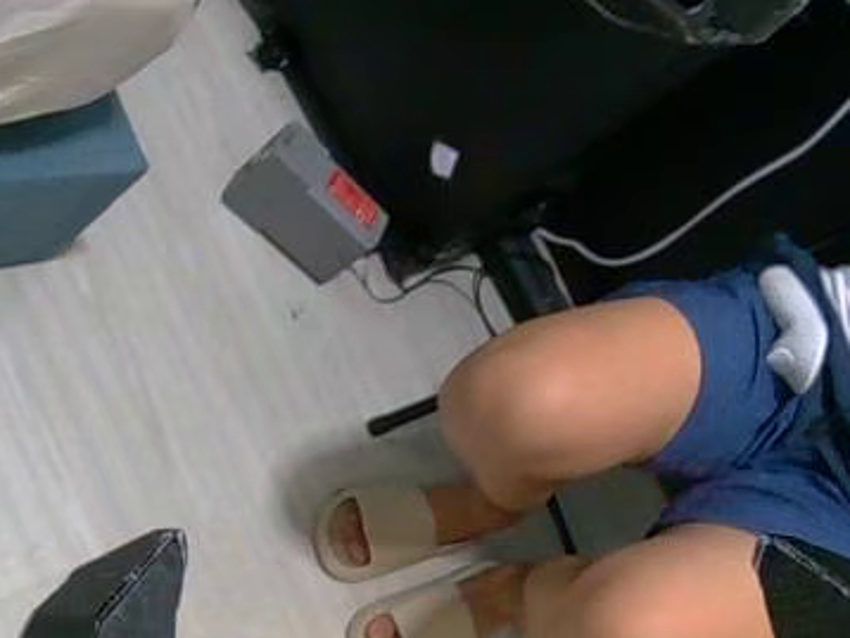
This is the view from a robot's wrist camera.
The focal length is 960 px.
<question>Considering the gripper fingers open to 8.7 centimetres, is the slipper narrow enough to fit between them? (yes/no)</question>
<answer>no</answer>
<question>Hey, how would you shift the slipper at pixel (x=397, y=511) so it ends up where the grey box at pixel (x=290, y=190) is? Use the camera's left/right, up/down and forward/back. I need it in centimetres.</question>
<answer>left by 12.6 centimetres, up by 37.7 centimetres, forward by 2.7 centimetres</answer>
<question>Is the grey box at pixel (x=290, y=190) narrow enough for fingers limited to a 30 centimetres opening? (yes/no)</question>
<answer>yes</answer>
